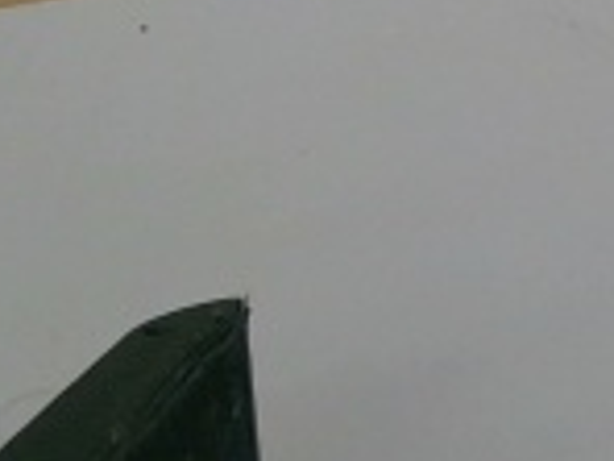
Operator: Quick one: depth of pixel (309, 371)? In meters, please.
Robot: It's 0.230 m away.
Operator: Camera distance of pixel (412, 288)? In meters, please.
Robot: Pixel (412, 288) sits about 0.248 m away.
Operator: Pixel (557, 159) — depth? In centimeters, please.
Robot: I'd say 28.4 cm.
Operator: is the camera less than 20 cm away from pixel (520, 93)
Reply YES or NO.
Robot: NO
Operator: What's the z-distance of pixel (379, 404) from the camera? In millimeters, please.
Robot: It's roughly 219 mm from the lens.
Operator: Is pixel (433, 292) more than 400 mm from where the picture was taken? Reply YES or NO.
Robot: NO
